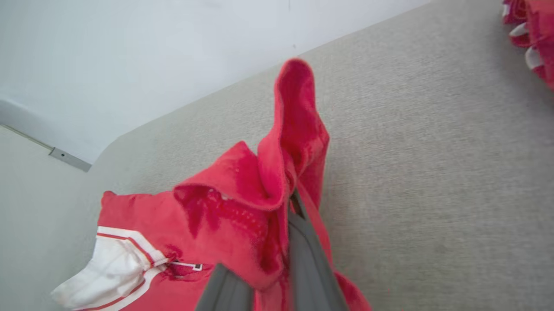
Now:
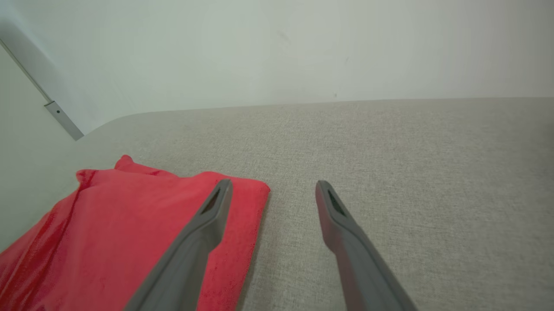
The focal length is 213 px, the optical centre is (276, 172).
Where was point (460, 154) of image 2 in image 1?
[376, 97]
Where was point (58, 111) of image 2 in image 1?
[62, 154]
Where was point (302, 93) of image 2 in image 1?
[260, 58]
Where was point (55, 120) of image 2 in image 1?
[63, 162]
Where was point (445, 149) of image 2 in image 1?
[363, 95]
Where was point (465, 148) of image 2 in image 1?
[383, 88]
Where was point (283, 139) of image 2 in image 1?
[228, 129]
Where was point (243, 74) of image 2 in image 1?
[197, 60]
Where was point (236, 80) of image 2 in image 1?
[194, 68]
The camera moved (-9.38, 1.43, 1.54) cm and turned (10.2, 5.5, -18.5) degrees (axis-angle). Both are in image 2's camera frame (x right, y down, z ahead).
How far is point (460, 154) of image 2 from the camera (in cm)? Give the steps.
In image 1: (376, 97)
Lens distortion: too large to triangulate
Estimated depth ≈ 20.6 cm
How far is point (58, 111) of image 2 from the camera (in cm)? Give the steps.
In image 1: (62, 154)
Lens distortion: too large to triangulate
Estimated depth ≈ 84.4 cm
